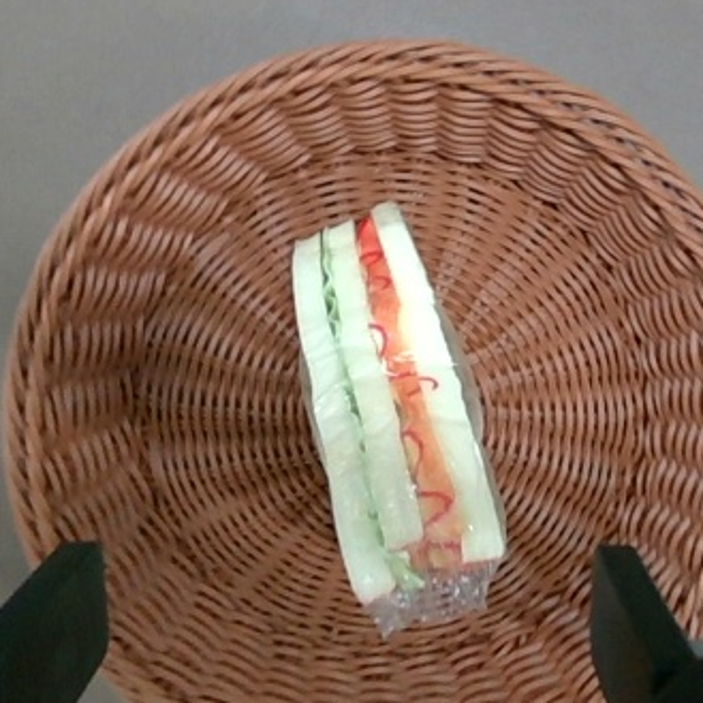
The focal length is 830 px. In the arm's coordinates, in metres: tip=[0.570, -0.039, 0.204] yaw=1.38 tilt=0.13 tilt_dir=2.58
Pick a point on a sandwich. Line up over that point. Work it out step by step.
Sandwich: at (394, 411)
Where the gripper would land: (361, 445)
Offset right in the image ~ 0.011 m
Offset up in the image ~ 0.009 m
Image right, in the arm's axes = (cos(yaw), sin(yaw)) = (cos(1.38), sin(1.38)) = (0.190, 0.982)
Image up, in the arm's axes = (-sin(yaw), cos(yaw)) = (-0.982, 0.190)
Move = offset right * image right + offset up * image up = 0.011 * (0.190, 0.982) + 0.009 * (-0.982, 0.190) = (-0.007, 0.013) m
Goal = tip + move = (0.570, -0.039) + (-0.007, 0.013) = (0.563, -0.026) m
Length of the move = sqrt((-0.007)**2 + 0.013**2) = 0.015 m
Lined up to begin with (within 0.02 m)? 0.015 < 0.02, so yes
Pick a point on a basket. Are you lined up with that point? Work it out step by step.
Basket: at (154, 411)
Where the gripper would land: (361, 445)
Offset right in the image ~ -0.089 m
Offset up in the image ~ -0.005 m (measured parallel to the ground, though from here the point appears above the landing spot)
Image right, in the arm's axes = (cos(yaw), sin(yaw)) = (cos(1.38), sin(1.38)) = (0.190, 0.982)
Image up, in the arm's axes = (-sin(yaw), cos(yaw)) = (-0.982, 0.190)
Move = offset right * image right + offset up * image up = -0.089 * (0.190, 0.982) + (-0.005) * (-0.982, 0.190) = (-0.012, -0.088) m
Goal = tip + move = (0.570, -0.039) + (-0.012, -0.088) = (0.558, -0.127) m
Length of the move = sqrt((-0.012)**2 + (-0.088)**2) = 0.089 m
Lined up (within 0.02 m)? 0.089 >= 0.02, so no
